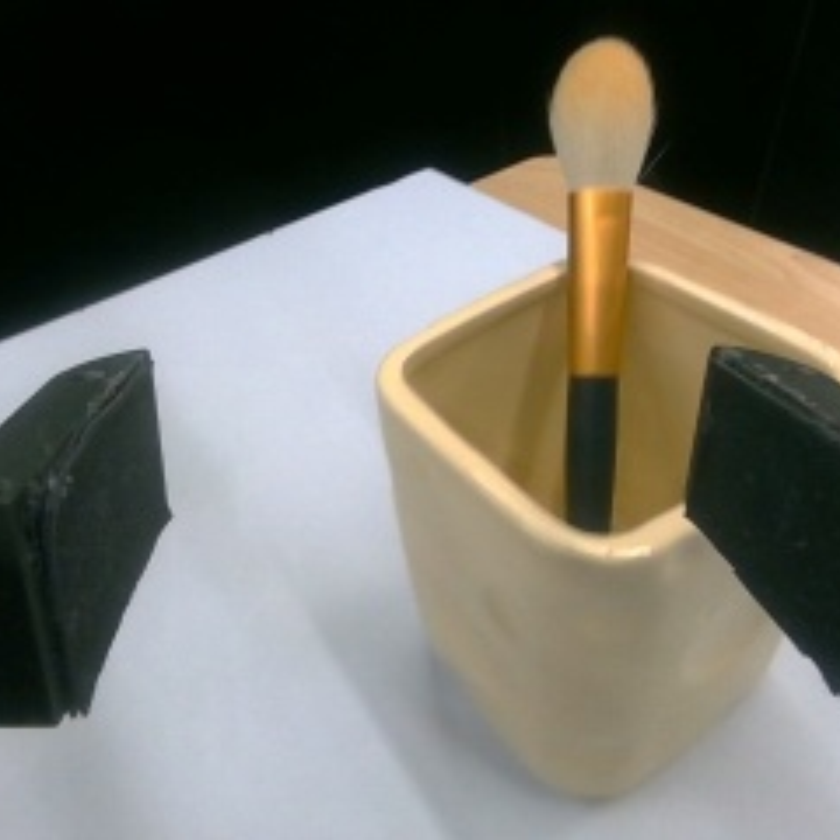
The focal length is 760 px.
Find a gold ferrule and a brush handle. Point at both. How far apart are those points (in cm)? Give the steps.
Gold ferrule: at (600, 236), depth ≈ 19.1 cm
Brush handle: at (593, 390), depth ≈ 19.4 cm
Offset in the image plane ≈ 3.9 cm
Depth offset = 19.4 - 19.1 = 0.3 cm
Straight-line distance = sqrt(offset in the image plane^2 + depth offset^2) = sqrt(3.9^2 + 0.3^2) = 3.9 cm
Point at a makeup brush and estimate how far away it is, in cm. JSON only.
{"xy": [603, 85], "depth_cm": 18.7}
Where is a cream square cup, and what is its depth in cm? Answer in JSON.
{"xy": [603, 635], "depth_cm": 14.7}
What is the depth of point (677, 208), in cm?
47.6
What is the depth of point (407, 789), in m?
0.22
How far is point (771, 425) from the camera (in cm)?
8.8
